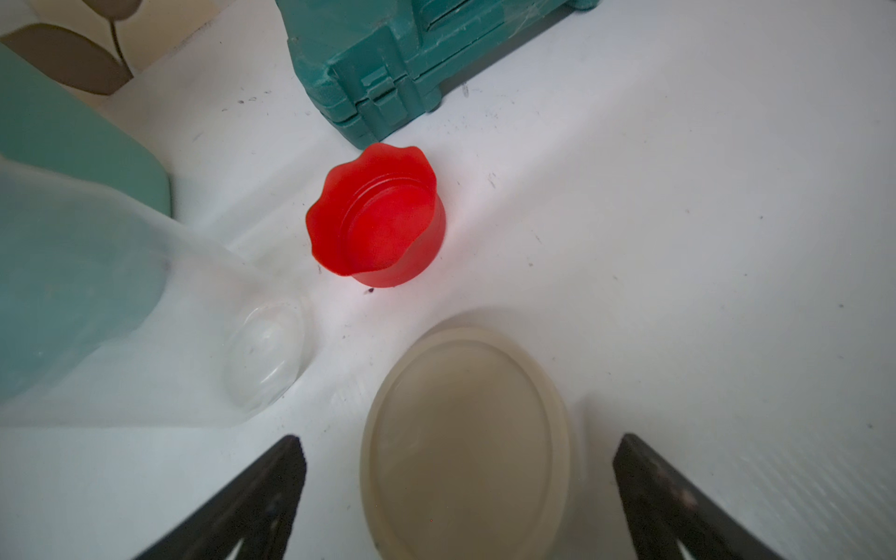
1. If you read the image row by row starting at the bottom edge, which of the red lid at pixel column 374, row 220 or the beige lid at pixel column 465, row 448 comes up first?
the beige lid
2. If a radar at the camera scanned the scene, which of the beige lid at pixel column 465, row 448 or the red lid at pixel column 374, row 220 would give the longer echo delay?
the red lid
